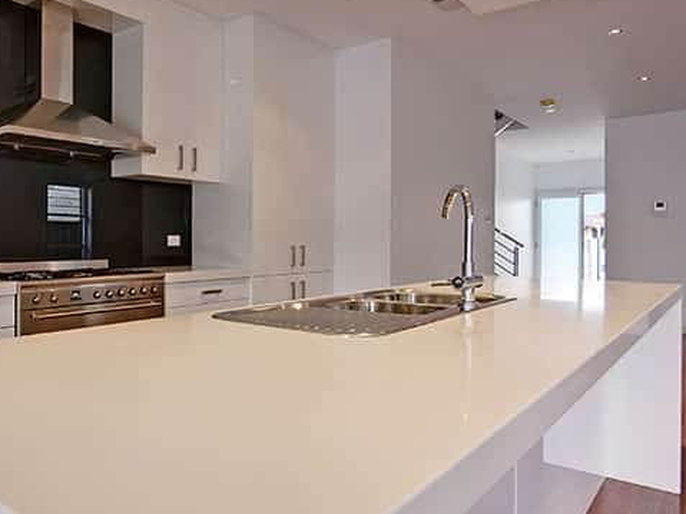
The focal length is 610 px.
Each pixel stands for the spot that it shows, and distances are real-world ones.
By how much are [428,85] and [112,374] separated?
4.26 metres

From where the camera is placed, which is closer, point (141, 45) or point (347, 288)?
point (141, 45)

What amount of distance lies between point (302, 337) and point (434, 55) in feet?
12.7

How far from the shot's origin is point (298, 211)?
4002 mm

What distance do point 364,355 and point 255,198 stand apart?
2642mm

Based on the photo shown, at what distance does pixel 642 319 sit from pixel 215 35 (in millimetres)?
2934

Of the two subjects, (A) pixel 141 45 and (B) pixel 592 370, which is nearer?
(B) pixel 592 370

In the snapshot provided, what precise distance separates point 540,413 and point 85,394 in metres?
0.59

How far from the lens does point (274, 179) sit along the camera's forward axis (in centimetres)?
378

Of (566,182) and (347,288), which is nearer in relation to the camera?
(347,288)

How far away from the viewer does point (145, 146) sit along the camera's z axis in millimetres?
3027

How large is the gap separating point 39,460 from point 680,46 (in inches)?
206

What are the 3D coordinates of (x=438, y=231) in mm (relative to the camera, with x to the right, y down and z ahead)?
(728, -208, 4958)

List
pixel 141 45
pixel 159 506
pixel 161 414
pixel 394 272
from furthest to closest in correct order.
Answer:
pixel 394 272 → pixel 141 45 → pixel 161 414 → pixel 159 506

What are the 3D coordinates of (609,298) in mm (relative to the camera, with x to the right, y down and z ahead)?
(850, 132, 2141)

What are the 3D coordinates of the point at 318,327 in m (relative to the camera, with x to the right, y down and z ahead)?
(-0.06, 0.16, 1.38)

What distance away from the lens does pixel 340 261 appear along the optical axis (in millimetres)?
4370

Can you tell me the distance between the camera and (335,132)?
4.40 metres

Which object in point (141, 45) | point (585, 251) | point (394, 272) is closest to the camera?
point (141, 45)

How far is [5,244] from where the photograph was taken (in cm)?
283

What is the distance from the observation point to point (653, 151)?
23.9 ft

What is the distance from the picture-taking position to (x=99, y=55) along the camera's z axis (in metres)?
3.32

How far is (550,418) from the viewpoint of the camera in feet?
2.90
